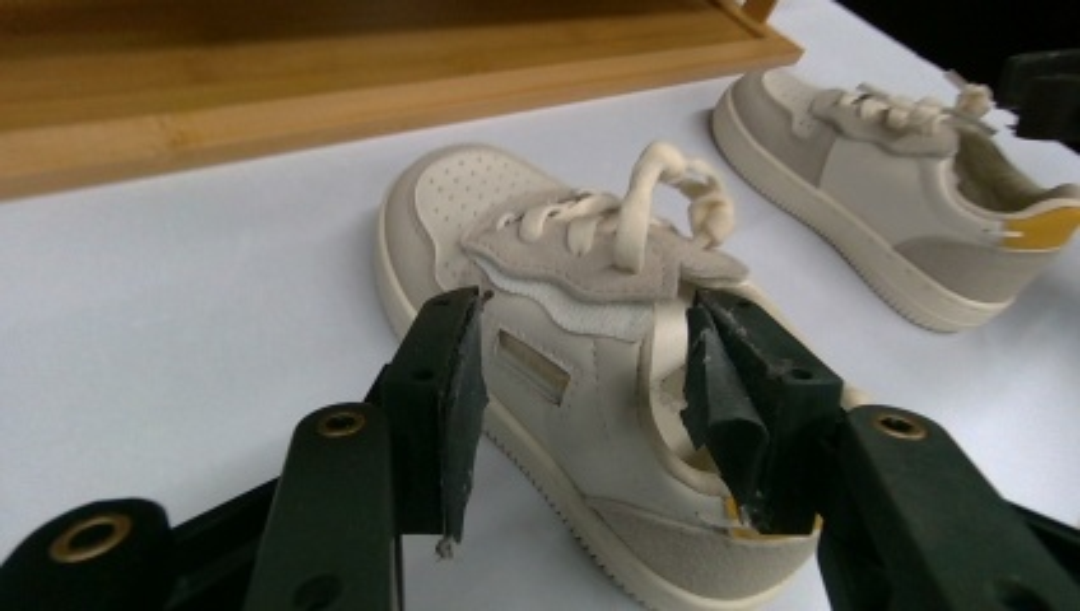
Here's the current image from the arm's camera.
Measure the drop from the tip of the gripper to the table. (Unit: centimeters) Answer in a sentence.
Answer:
The tool tip's height over the table is 6.5 centimetres.
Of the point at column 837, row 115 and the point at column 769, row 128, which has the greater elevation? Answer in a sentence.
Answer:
Of the point at column 837, row 115 and the point at column 769, row 128, the point at column 837, row 115 is higher.
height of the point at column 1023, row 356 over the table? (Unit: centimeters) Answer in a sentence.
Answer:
The point at column 1023, row 356 is 0.0 centimetres above the table.
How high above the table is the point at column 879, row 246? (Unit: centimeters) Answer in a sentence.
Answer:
Relative to the table, the height of the point at column 879, row 246 is 1.9 centimetres.
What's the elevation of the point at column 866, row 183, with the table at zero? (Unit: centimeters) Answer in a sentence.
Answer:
The point at column 866, row 183 is 3.5 centimetres above the table.
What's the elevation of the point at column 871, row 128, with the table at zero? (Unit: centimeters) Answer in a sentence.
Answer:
Measured up from the table, the point at column 871, row 128 is at 5.3 centimetres.
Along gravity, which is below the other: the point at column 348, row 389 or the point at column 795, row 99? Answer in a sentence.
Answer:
The one that's lower is the point at column 348, row 389.
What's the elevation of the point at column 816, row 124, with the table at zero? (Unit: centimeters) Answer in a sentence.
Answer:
The point at column 816, row 124 is 3.9 centimetres above the table.
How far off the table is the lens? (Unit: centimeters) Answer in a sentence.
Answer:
The camera is 15.4 centimetres above the table.
